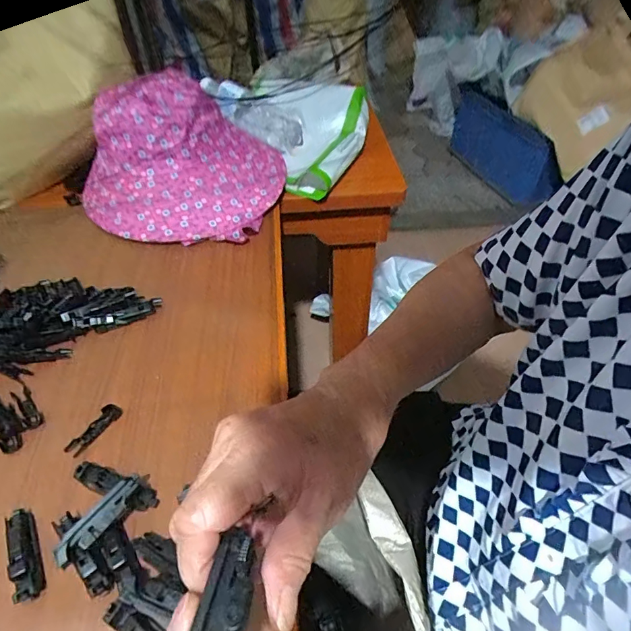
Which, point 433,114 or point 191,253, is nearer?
point 191,253

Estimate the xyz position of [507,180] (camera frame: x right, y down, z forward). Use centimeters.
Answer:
(78.6, -55.2, 178.9)

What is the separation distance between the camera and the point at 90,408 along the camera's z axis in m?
0.434

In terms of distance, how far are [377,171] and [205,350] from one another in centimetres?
45.2

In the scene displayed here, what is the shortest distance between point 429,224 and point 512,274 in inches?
57.33

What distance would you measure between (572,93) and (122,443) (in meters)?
1.824

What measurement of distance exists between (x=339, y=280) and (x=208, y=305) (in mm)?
418

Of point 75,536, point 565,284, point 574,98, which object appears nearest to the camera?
point 565,284

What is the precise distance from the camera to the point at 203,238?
1.996 feet

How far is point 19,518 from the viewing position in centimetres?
35.2

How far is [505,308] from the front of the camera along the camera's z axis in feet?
1.156

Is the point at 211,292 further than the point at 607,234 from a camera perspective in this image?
Yes

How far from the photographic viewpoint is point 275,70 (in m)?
1.460

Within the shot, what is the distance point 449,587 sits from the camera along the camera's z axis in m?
0.343

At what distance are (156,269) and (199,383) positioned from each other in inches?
7.76

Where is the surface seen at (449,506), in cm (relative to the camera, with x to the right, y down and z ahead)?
(11.0, 15.7, 36.0)

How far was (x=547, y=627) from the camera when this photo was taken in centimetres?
26.4

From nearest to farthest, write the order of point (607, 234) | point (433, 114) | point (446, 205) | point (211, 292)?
point (607, 234) → point (211, 292) → point (446, 205) → point (433, 114)

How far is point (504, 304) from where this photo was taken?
34.9cm

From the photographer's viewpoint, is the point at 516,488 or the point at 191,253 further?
the point at 191,253

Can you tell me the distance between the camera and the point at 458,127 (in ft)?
6.448

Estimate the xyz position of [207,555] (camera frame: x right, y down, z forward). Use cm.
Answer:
(-4.4, 9.9, 18.0)

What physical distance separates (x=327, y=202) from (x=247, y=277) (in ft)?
0.725
